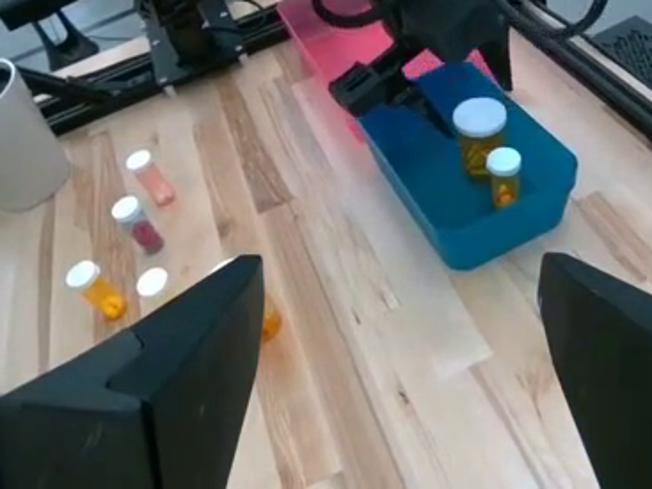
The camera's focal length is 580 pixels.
- How far does the hand need to go straight ahead to be even with the blue bin at pixel (473, 232)? Use inches. Answer in a sentence.
- Counting only the direction the gripper points, the blue bin at pixel (473, 232) is ahead of the jaw tips by 11.9 in.
- Where does the blue bin at pixel (473, 232) sit laterally compared with the fingertips? Use inches. Answer in a sentence.
- The left/right gap between the gripper fingers and the blue bin at pixel (473, 232) measures 3.6 in to the right.
